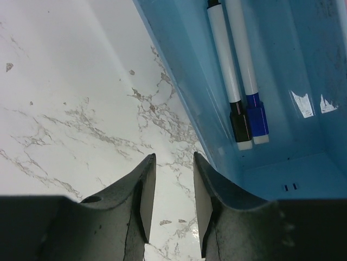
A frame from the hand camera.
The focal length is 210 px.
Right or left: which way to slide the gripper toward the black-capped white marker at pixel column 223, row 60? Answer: right
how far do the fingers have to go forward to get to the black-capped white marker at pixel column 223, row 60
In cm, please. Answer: 5.9
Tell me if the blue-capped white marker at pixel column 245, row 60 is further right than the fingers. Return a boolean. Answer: True
